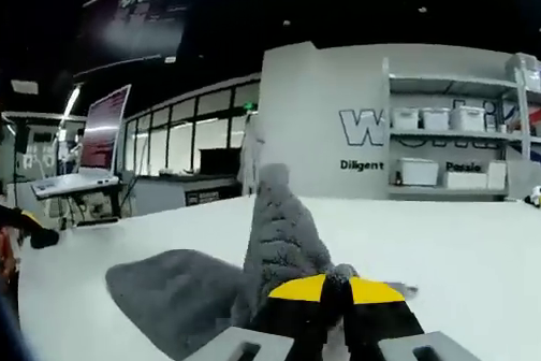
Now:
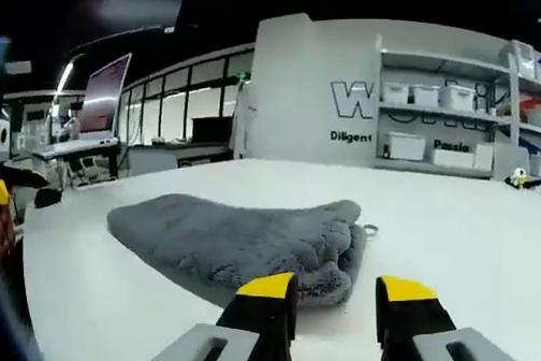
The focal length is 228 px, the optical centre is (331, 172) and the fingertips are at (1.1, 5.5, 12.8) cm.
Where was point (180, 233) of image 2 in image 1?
[186, 305]
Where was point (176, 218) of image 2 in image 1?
[181, 284]
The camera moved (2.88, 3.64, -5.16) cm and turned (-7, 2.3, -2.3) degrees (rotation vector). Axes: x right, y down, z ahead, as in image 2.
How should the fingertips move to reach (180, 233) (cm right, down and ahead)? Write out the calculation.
Match in image 1: (186, 305)
Lens distortion: too large to triangulate
Depth ≈ 20.6 cm
Right of the camera ≈ -16.7 cm
Down from the camera ≈ 6.8 cm
Offset = (right, down, depth) - fingertips = (-16.7, 6.8, 20.6) - (1.1, 5.5, 12.8) = (-17.8, 1.3, 7.8) cm
Between the fingers? no
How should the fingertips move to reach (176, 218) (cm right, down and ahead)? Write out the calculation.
Match in image 1: (181, 284)
Lens distortion: too large to triangulate
Depth ≈ 24.5 cm
Right of the camera ≈ -20.4 cm
Down from the camera ≈ 6.0 cm
Offset = (right, down, depth) - fingertips = (-20.4, 6.0, 24.5) - (1.1, 5.5, 12.8) = (-21.5, 0.5, 11.7) cm
Between the fingers? no
